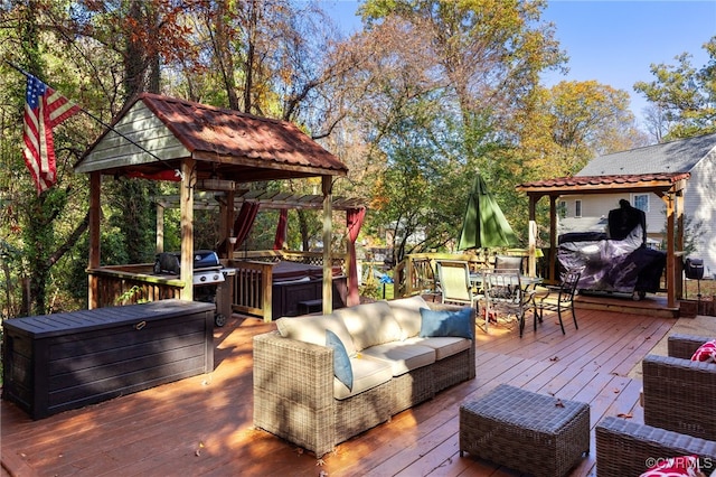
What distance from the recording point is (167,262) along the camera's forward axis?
6562 mm

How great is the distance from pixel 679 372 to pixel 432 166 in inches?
408

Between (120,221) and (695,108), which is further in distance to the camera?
(695,108)

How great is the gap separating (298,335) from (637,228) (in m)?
8.15

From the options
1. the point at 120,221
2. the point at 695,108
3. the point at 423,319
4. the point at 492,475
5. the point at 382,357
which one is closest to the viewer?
the point at 492,475

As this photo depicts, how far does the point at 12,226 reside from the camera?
9.09 metres

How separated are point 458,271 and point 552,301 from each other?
294 cm

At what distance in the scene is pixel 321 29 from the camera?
13273 mm

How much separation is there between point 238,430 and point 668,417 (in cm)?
281

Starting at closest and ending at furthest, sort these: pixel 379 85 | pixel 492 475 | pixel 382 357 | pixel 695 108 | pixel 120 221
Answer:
pixel 492 475
pixel 382 357
pixel 120 221
pixel 379 85
pixel 695 108

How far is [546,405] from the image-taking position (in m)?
2.93

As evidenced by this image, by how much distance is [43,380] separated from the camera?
11.2 ft

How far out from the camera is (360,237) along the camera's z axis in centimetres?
1734

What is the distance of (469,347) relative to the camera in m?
4.26

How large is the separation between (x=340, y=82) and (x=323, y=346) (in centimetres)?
1194

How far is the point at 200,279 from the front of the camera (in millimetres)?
6305

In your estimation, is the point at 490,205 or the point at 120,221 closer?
the point at 490,205

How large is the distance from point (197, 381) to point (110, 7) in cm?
943

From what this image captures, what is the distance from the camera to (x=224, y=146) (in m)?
5.40

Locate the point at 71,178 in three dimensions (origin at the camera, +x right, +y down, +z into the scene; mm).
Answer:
(-6336, -1321, 10117)

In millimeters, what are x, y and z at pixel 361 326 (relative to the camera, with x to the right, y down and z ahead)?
(33, 749, 3908)

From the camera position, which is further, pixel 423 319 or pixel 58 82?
pixel 58 82

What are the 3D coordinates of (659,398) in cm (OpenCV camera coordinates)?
(188, 100, 286)
